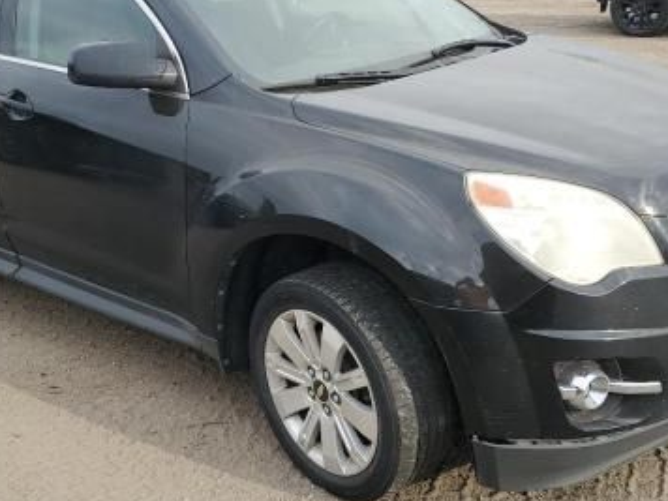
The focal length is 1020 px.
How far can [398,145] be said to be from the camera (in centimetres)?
291

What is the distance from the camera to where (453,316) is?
8.93ft

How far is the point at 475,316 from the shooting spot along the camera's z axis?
2693 mm

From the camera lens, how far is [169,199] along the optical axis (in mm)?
3375

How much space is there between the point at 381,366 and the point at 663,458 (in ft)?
3.66

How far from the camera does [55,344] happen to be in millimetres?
4380

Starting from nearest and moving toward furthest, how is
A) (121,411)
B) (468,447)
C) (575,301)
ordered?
(575,301) → (468,447) → (121,411)

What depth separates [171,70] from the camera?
330cm

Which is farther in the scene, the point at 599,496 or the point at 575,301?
the point at 599,496

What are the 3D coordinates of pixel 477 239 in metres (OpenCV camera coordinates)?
(0.38, -0.03, 2.70)

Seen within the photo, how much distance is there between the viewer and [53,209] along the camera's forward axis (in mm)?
3837

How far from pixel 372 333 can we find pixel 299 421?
543 mm

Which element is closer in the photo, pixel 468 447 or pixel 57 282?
pixel 468 447

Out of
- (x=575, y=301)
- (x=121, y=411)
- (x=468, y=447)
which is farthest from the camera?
(x=121, y=411)

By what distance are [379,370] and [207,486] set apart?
821mm

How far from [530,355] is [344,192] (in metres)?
0.68

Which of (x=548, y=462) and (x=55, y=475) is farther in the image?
(x=55, y=475)

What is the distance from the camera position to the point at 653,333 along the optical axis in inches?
107

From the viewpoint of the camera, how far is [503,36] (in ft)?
13.7

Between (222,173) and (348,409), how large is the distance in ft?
2.73

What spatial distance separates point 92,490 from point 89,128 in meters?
1.26

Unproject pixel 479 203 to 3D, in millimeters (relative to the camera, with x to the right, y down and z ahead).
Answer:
(385, -125, 2731)

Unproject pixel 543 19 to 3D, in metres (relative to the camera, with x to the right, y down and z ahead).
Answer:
(2.80, -3.10, 13.86)
